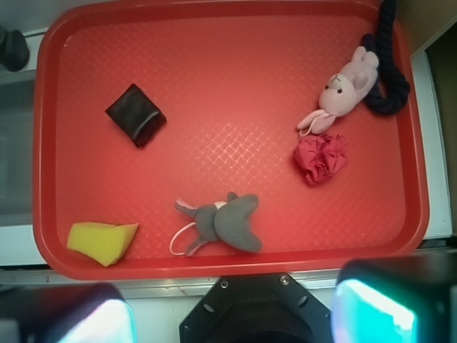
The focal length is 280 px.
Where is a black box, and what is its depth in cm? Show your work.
Position in the image: (135, 114)
Edges: (122, 130), (152, 102)
Apparent size = √((152 − 122)² + (130 − 102)²) = 41 px
Real size ≈ 4.1 cm
Depth = focal length × real size ÷ apparent size = 280 × 4.1 ÷ 41 = 28.0 cm
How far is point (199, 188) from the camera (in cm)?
28.6
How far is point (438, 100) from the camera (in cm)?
29.6
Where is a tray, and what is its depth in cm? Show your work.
Position in the image: (233, 50)
Edges: (33, 143), (419, 128)
Apparent size = √((419 − 33)² + (143 − 128)²) = 386 px
Real size ≈ 40.4 cm
Depth = focal length × real size ÷ apparent size = 280 × 40.4 ÷ 386 = 29.3 cm
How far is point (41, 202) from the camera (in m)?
0.271
